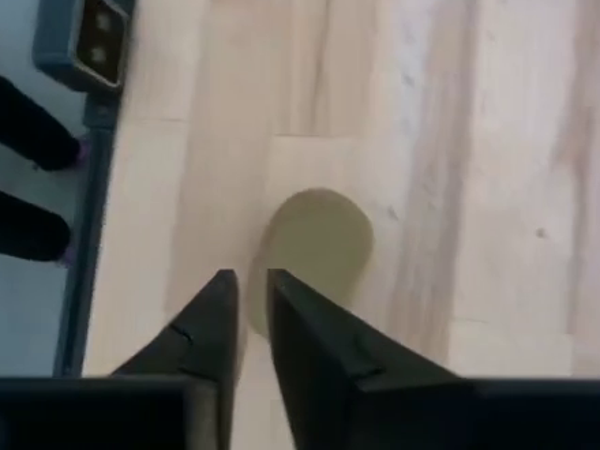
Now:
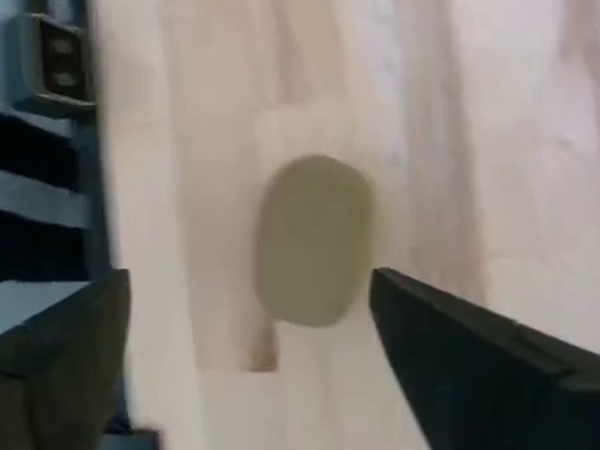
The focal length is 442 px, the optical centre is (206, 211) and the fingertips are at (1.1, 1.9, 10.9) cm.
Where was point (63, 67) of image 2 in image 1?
[101, 43]
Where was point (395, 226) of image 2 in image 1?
[381, 274]
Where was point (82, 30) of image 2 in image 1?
[127, 15]
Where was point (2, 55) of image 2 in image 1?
[40, 15]
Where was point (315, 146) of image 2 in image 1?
[326, 182]
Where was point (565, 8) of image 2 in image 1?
[566, 119]
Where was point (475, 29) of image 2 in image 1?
[489, 115]
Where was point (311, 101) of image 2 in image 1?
[330, 139]
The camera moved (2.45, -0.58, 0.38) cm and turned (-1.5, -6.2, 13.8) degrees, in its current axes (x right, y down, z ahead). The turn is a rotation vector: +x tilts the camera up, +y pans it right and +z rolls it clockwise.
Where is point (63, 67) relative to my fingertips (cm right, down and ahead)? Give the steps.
In image 1: (101, 43)
Lens distortion: small
Corrected for the turn = (101, 43) rotated by (1.5, 6.2, -13.8) degrees = (112, 58)
Disparity in x = 112 - 63 = 49 px
Pixels from centre = 112 - 206 = -94 px
Depth = (focal length × move right - pixels from centre × move ahead) / disparity = (442 × 2.45 - (-94) × 0.38) / 49 = (1082.9 - (-35.72)) / 49 = 1118.62 / 49 = 22.8 cm
Right of the camera = (x - centre x) × depth / focal length = (63 - 206) × 22.8 / 442 = -7.4 cm
Down from the camera = (y - centre y) × depth / focal length = (67 - 211) × 22.8 / 442 = -7.4 cm
Offset = (right, down, depth) - fingertips = (-7.4, -7.4, 22.8) - (1.1, 1.9, 10.9) = (-8.5, -9.3, 11.9) cm
Would closing now pinch that exact spot? no
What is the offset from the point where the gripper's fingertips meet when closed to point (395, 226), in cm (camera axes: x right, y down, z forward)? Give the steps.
In image 1: (381, 274)
Lens distortion: small
Corrected for the turn = (381, 274) rotated by (1.5, 6.2, -13.8) degrees = (447, 214)
Disparity in x = 447 - 395 = 52 px
Pixels from centre = 447 - 206 = 241 px
Depth = (focal length × move right - pixels from centre × move ahead) / disparity = (442 × 2.45 - 241 × 0.38) / 52 = (1082.9 - 91.58) / 52 = 991.32 / 52 = 19.1 cm
Right of the camera = (x - centre x) × depth / focal length = (395 - 206) × 19.1 / 442 = 8.2 cm
Down from the camera = (y - centre y) × depth / focal length = (226 - 211) × 19.1 / 442 = 0.6 cm
Offset = (right, down, depth) - fingertips = (8.2, 0.6, 19.1) - (1.1, 1.9, 10.9) = (7.1, -1.3, 8.2) cm
Would closing now pinch that exact spot? no
